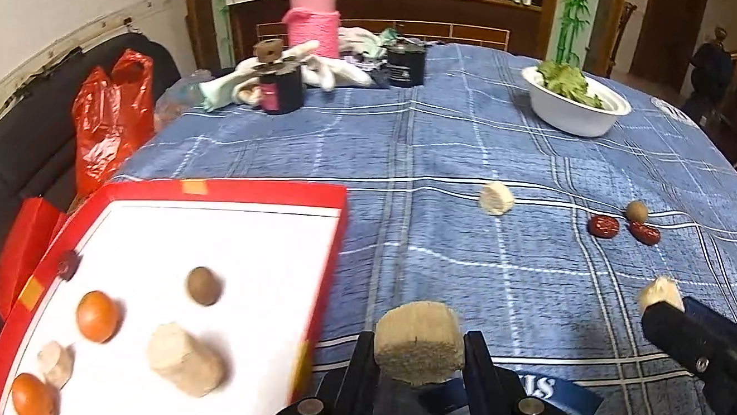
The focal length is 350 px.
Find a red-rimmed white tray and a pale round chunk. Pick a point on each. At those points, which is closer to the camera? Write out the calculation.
Red-rimmed white tray: pixel (270, 236), depth ≈ 22.7 cm
Pale round chunk: pixel (419, 342), depth ≈ 10.3 cm
Depths: 10.3 < 22.7
Closer: pale round chunk
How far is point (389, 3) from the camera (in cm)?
95.3
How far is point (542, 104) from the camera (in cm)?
37.1
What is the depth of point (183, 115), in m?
0.36
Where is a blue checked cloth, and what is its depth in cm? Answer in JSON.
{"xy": [549, 294], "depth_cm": 21.5}
